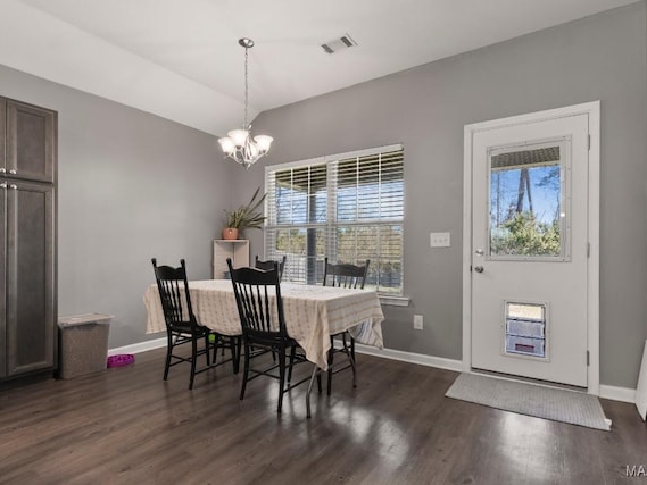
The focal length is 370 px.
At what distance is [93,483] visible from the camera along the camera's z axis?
5.85 ft

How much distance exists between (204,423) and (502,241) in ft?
8.75

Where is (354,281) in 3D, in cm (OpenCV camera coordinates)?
(33, 41, 392)

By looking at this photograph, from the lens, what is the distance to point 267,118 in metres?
4.79

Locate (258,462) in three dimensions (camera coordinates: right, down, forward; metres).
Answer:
(-0.33, 1.14, 1.93)

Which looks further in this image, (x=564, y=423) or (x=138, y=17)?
(x=138, y=17)

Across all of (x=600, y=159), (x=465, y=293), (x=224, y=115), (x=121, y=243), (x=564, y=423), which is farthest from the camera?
(x=224, y=115)

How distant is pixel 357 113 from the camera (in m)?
3.99

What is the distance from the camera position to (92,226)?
3704 mm

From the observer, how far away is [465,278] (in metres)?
3.27

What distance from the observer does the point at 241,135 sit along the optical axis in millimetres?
3124

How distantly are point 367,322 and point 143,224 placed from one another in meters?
2.74

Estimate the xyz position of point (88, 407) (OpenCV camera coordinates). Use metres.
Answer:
(-1.65, 1.16, 2.65)

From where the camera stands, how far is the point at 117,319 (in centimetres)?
391

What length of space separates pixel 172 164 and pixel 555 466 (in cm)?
442

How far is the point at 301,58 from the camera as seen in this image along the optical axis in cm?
353

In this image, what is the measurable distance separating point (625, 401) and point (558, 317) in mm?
696

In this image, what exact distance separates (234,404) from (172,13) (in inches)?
117

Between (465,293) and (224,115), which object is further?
(224,115)

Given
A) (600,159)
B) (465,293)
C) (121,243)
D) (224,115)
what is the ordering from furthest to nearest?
(224,115), (121,243), (465,293), (600,159)

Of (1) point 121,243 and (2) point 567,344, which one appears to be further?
(1) point 121,243

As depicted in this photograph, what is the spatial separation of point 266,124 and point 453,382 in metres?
3.68

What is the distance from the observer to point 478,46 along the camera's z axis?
322 cm
